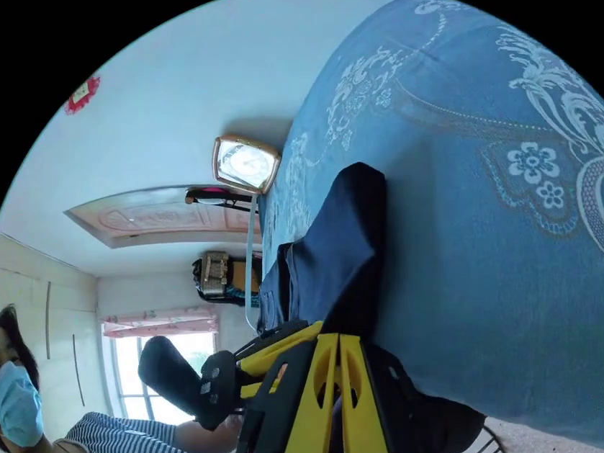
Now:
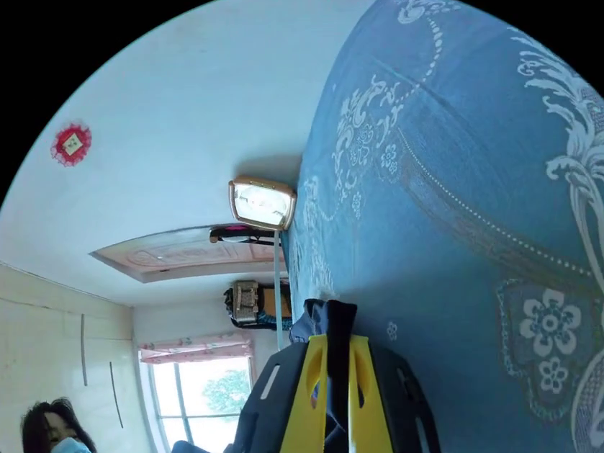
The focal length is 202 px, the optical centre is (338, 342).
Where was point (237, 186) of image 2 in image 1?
[223, 143]
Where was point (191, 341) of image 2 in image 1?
[156, 315]
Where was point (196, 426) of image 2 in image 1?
[157, 406]
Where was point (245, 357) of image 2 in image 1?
[210, 333]
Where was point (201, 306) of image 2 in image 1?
[168, 277]
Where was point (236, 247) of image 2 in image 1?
[210, 212]
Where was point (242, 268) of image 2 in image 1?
[213, 238]
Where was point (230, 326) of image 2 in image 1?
[196, 299]
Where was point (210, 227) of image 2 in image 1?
[187, 188]
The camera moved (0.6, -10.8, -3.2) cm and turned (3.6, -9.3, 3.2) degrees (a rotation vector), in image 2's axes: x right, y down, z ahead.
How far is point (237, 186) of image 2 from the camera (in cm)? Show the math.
Match in image 1: (223, 143)
Lens distortion: too large to triangulate
Depth ≈ 76.1 cm
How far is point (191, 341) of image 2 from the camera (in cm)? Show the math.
Match in image 1: (156, 315)
Lens distortion: too large to triangulate
Depth ≈ 286.3 cm
